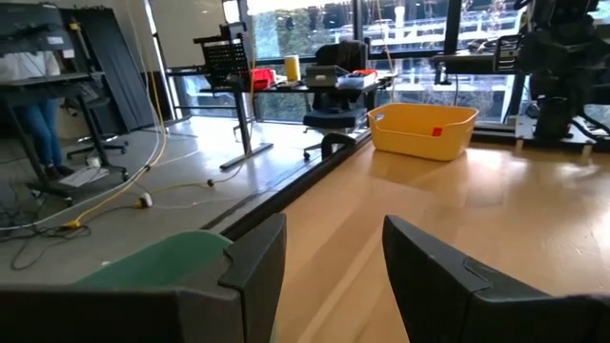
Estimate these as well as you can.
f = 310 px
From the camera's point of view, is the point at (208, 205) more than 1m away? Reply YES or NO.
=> YES
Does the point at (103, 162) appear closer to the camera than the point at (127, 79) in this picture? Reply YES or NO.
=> YES
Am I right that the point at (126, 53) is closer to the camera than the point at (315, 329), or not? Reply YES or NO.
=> NO
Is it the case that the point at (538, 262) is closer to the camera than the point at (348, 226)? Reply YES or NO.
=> YES
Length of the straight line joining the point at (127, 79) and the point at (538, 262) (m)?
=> Approx. 4.84m
